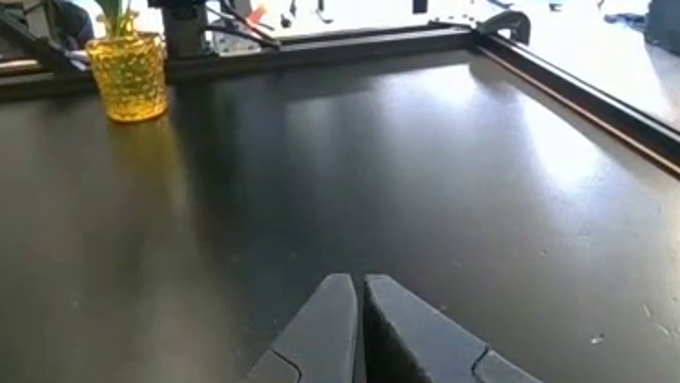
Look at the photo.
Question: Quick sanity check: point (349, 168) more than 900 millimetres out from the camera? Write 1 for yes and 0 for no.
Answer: 0

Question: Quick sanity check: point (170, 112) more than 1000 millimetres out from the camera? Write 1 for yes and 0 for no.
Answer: 0

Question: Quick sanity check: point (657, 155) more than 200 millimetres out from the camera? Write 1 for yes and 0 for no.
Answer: 1

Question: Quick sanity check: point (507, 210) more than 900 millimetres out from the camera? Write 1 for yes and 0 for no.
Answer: 0

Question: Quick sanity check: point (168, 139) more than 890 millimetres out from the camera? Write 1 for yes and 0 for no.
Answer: 0

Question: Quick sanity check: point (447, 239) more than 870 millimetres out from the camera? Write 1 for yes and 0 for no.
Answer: 0

